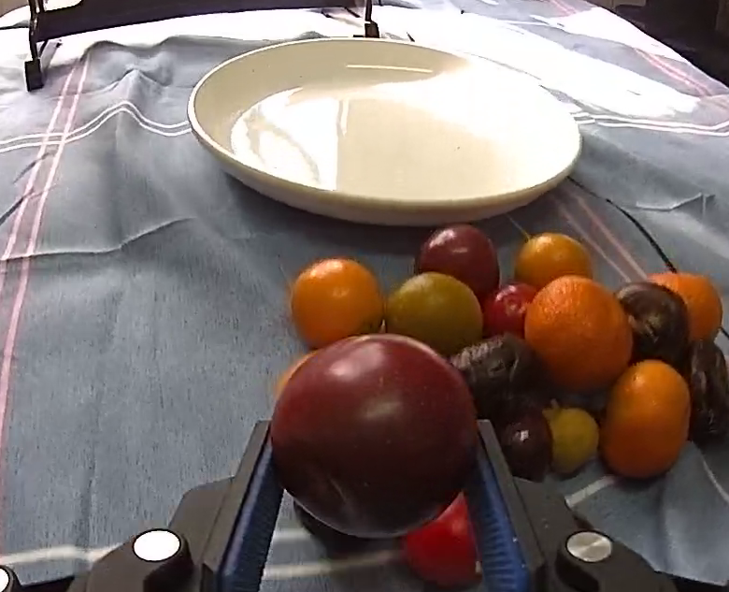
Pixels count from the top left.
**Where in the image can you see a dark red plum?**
(375, 435)

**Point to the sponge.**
No sponge in this image

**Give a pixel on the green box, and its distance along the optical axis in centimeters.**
Not in frame

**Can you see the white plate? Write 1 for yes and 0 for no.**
1

